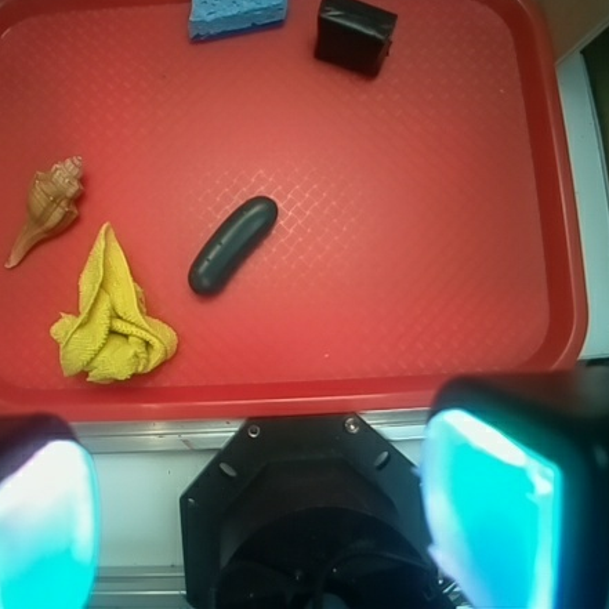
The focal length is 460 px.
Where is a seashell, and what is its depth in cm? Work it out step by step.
Location: (49, 210)
Edge pixels: (26, 206), (72, 222)
Size in the image = √((72 - 26)² + (222 - 206)²) = 49 px
Physical size ≈ 2.9 cm
Depth = focal length · physical size / size in the image = 460 · 2.9 / 49 = 27.2 cm
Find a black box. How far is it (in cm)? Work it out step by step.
Location: (355, 33)
Edge pixels: (318, 22), (388, 48)
Size in the image = √((388 - 318)² + (48 - 22)²) = 75 px
Physical size ≈ 4.5 cm
Depth = focal length · physical size / size in the image = 460 · 4.5 / 75 = 27.6 cm
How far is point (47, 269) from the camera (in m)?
0.29
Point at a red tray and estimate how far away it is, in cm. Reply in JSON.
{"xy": [455, 223], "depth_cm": 29.7}
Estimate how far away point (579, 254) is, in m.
0.28
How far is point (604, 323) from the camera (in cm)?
29.8
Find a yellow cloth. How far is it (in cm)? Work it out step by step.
Location: (109, 312)
Edge pixels: (55, 341), (141, 289)
Size in the image = √((141 - 55)² + (341 - 289)²) = 100 px
Physical size ≈ 6.1 cm
Depth = focal length · physical size / size in the image = 460 · 6.1 / 100 = 28.1 cm
